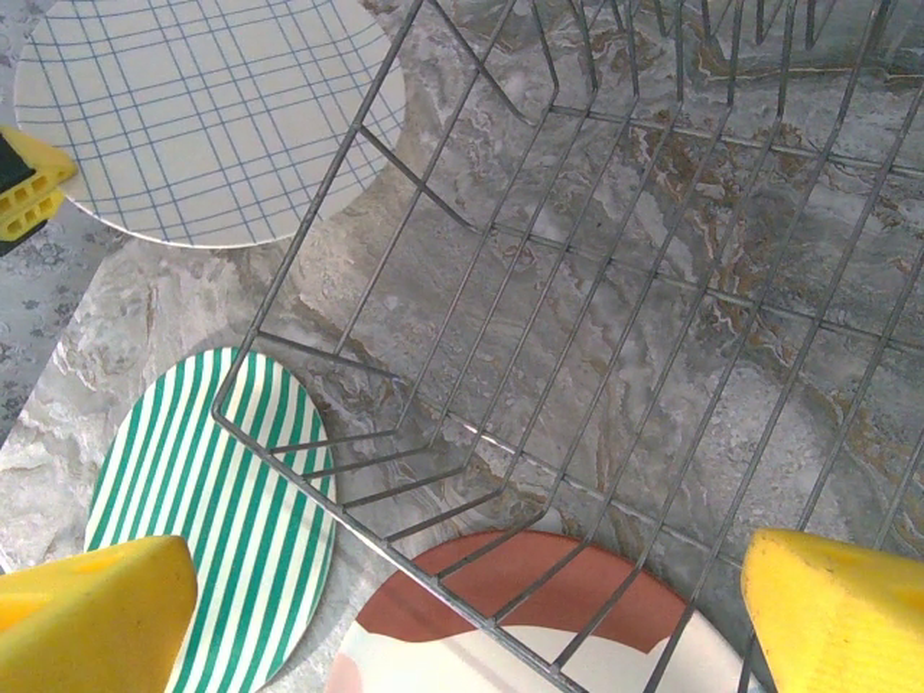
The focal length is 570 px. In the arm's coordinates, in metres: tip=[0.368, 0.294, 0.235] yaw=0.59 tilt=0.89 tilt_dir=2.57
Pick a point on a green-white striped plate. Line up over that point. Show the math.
Green-white striped plate: pixel (175, 477)
Spot straight below the gripper: (662, 550)
Error right in the image ≈ -0.351 m
Error up in the image ≈ 0.059 m
Image right, in the arm's axes = (cos(yaw), sin(yaw)) = (cos(0.59), sin(0.59)) = (0.831, 0.556)
Image up, in the arm's axes = (-sin(yaw), cos(yaw)) = (-0.556, 0.831)
Move = error right × image right + error up × image up = -0.351 × (0.831, 0.556) + 0.059 × (-0.556, 0.831) = (-0.324, -0.146) m
New position = tip + move = (0.368, 0.294) + (-0.324, -0.146) = (0.044, 0.148) m
Distance to move = √((-0.324)² + (-0.146)²) = 0.355 m
Lined up before moving (within 0.02 m)? 0.355 ≥ 0.02, so no
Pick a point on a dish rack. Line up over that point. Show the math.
Dish rack: pixel (637, 116)
Spot straight below the gripper: (662, 550)
Error right in the image ≈ 0.020 m (measured in the arm's xy plane; from this camera angle, the point appears left of the landing spot)
Error up in the image ≈ 0.248 m
Image right, in the arm's axes = (cos(yaw), sin(yaw)) = (cos(0.59), sin(0.59)) = (0.831, 0.556)
Image up, in the arm's axes = (-sin(yaw), cos(yaw)) = (-0.556, 0.831)
Move = error right × image right + error up × image up = 0.020 × (0.831, 0.556) + 0.248 × (-0.556, 0.831) = (-0.121, 0.217) m
New position = tip + move = (0.368, 0.294) + (-0.121, 0.217) = (0.247, 0.511) m
Distance to move = √((-0.121)² + 0.217²) = 0.248 m
Lined up before moving (within 0.02 m)? 0.248 ≥ 0.02, so no
